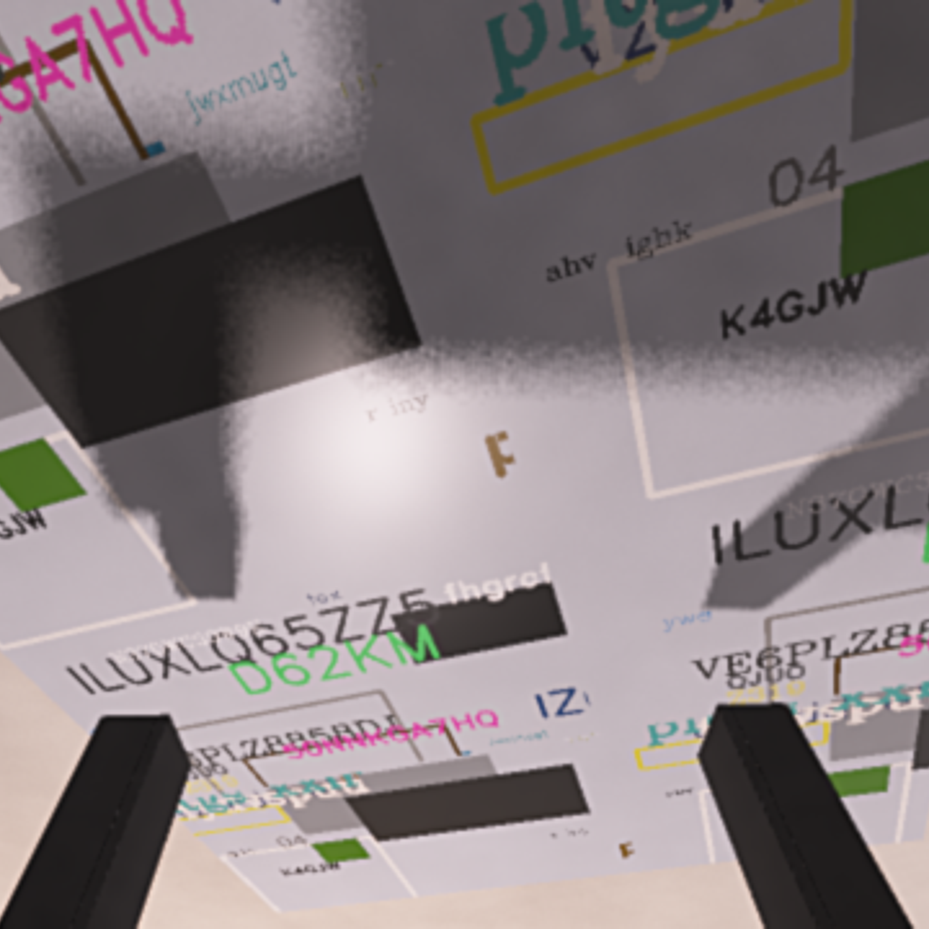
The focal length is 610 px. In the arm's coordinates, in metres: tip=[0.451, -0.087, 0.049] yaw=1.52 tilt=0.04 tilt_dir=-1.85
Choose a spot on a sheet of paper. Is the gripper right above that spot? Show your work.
Sheet of paper: at (388, 375)
Where the gripper would land: (444, 622)
Error right in the picture ≈ -0.008 m
Error up in the picture ≈ 0.059 m
Picture right, in the arm's axes = (cos(yaw), sin(yaw)) = (cos(1.52), sin(1.52)) = (0.051, 0.999)
Picture up, in the arm's axes = (-sin(yaw), cos(yaw)) = (-0.999, 0.051)
Move = error right × picture right + error up × picture up = -0.008 × (0.051, 0.999) + 0.059 × (-0.999, 0.051) = (-0.059, -0.005) m
Goal = tip + move = (0.451, -0.087) + (-0.059, -0.005) = (0.392, -0.092) m
Length of the move = √((-0.059)² + (-0.005)²) = 0.059 m
Lined up (within 0.02 m)? 0.059 ≥ 0.02, so no
